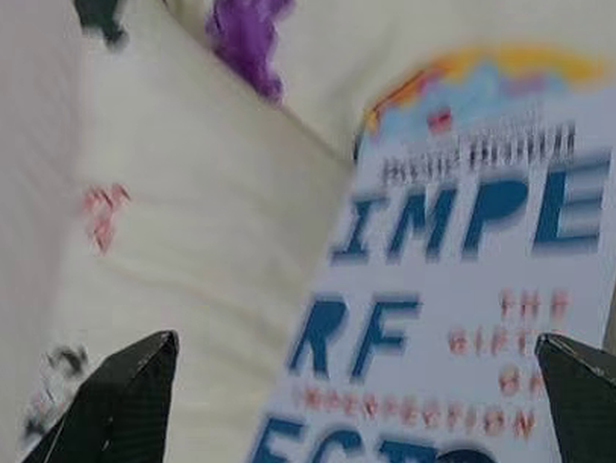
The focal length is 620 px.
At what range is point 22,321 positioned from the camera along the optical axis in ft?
1.666

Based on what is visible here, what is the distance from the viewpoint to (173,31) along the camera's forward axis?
44.0 cm

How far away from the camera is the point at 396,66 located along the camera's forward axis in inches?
13.74

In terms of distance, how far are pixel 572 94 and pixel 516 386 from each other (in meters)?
0.134

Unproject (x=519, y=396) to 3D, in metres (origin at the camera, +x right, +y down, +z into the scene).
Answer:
(0.063, 0.049, 0.180)

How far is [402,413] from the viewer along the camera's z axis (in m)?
0.202

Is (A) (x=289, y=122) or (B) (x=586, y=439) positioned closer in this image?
(B) (x=586, y=439)

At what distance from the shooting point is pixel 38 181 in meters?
0.592

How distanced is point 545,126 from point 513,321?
0.094m

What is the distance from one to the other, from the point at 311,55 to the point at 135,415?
1.098 feet

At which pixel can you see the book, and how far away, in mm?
[466,374], 197 mm

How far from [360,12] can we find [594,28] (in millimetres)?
151

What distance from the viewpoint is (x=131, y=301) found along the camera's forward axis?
12.97 inches

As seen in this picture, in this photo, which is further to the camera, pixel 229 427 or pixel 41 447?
pixel 229 427

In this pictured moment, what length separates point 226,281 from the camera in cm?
31.1

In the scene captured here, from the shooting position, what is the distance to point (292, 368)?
9.91 inches

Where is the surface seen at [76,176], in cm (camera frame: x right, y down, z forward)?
(-15.0, -3.5, 40.3)

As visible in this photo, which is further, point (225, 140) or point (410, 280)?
point (225, 140)
